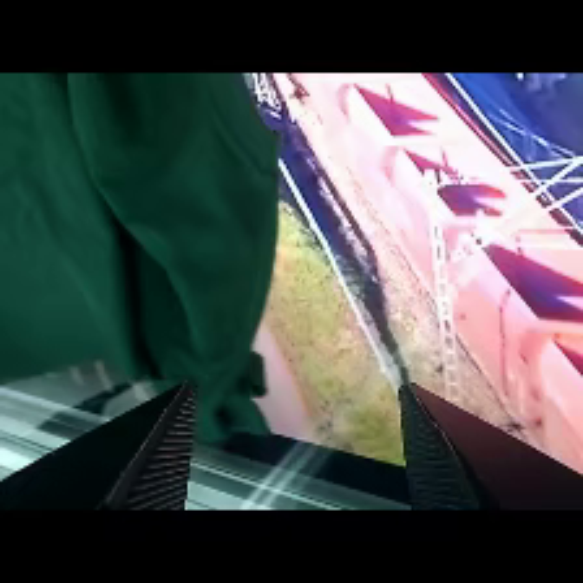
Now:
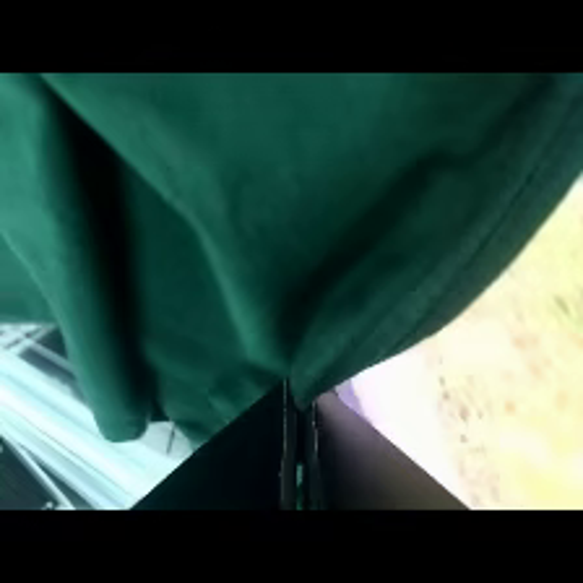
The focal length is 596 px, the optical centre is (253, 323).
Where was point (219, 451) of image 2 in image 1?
on the gripper
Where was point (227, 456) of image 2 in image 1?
on the gripper
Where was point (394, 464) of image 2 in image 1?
on the gripper
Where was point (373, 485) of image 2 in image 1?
on the gripper
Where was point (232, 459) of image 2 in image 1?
on the gripper
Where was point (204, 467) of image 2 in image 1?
on the gripper
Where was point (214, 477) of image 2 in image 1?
on the gripper
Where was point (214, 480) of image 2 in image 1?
on the gripper
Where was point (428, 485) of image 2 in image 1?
on the gripper
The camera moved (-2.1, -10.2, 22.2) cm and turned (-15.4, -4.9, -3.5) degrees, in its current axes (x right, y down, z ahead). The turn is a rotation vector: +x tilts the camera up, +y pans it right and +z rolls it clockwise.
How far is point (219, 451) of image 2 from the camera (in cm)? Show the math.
Same point in image 1: it moves with the camera, so can't triangulate
Estimated depth ≈ 12.4 cm
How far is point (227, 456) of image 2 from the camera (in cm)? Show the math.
Same point in image 1: it moves with the camera, so can't triangulate
Estimated depth ≈ 12.2 cm
